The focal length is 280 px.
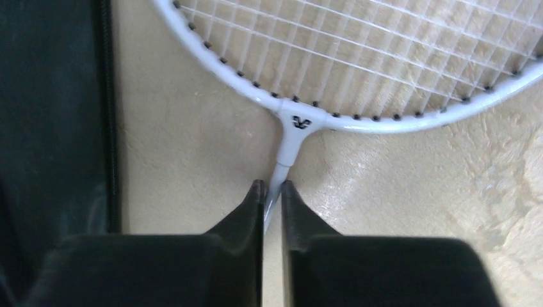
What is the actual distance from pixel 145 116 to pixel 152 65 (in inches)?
1.05

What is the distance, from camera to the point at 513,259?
15.7cm

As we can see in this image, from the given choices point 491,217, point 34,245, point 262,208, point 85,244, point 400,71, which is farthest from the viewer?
point 34,245

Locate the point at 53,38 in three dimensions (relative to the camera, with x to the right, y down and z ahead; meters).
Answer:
(-0.101, -0.054, 0.124)

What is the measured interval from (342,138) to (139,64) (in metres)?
0.105

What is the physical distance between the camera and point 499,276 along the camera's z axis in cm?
16.2

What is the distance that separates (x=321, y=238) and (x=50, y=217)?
0.643 feet

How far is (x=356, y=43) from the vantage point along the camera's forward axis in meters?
0.121

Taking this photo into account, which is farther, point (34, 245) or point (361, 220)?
point (34, 245)

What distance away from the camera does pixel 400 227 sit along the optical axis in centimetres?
15.5

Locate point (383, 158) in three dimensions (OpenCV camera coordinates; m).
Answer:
(0.054, 0.000, 0.141)

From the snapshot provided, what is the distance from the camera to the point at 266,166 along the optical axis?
0.486 ft

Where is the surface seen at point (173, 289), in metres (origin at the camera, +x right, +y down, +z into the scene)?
(-0.011, 0.015, 0.030)

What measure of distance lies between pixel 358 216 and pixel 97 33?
159 millimetres

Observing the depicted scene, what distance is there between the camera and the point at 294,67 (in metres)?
0.127

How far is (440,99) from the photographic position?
0.417 ft

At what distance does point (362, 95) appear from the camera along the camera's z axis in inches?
5.10

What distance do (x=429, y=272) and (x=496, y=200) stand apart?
5.86 inches

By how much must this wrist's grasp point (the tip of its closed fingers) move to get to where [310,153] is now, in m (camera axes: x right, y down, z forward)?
(0.019, -0.018, -0.007)

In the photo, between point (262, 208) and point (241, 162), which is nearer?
point (262, 208)

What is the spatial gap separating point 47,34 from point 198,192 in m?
0.102

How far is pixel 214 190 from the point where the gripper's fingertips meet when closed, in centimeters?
3.4

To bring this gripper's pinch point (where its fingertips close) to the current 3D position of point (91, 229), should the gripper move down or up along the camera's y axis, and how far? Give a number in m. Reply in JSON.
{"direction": "down", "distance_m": 0.028}

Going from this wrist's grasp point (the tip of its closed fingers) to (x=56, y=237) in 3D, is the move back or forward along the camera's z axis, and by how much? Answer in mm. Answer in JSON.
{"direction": "forward", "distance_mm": 23}

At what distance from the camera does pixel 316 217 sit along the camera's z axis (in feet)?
0.307

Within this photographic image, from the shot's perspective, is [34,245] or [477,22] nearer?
[477,22]

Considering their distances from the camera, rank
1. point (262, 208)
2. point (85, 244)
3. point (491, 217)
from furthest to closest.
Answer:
point (491, 217)
point (262, 208)
point (85, 244)
